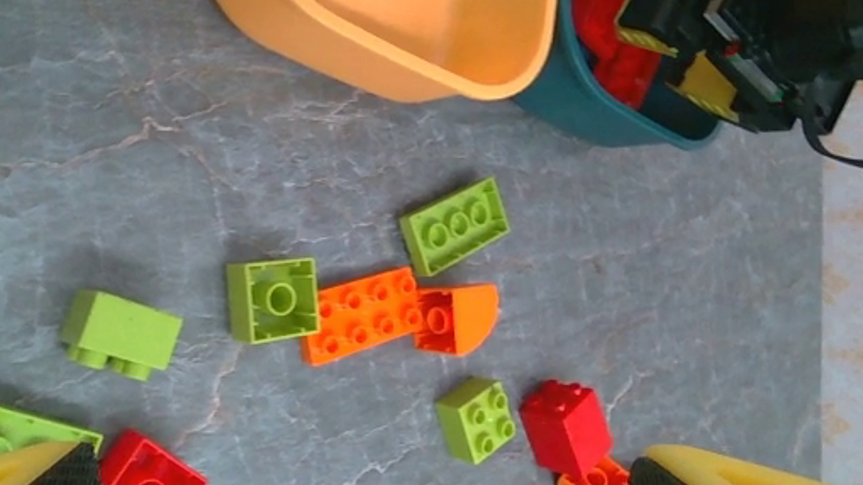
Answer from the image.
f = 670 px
<question>If a robot sorting these two by position mixed up its rule and ordered them left-to-right instead of right-to-left, which comes first, the lime green lego at (112, 333) or the lime brick at (473, 412)?</question>
<answer>the lime green lego</answer>
<question>Should a gripper that must stay clear of the lime brick at (473, 412) avoid moving left from the lime green lego at (112, 333), as seen by the camera?</question>
<answer>no</answer>
<question>Suppose you skip the lime brick at (473, 412) except when it is farther from the camera than the lime green lego at (112, 333). Do you skip the lime brick at (473, 412)?</question>
<answer>no</answer>
<question>Trimming the image from the top edge downward, which of the lime green lego at (112, 333) or the lime brick at (473, 412) stays visible longer?</question>
<answer>the lime brick</answer>
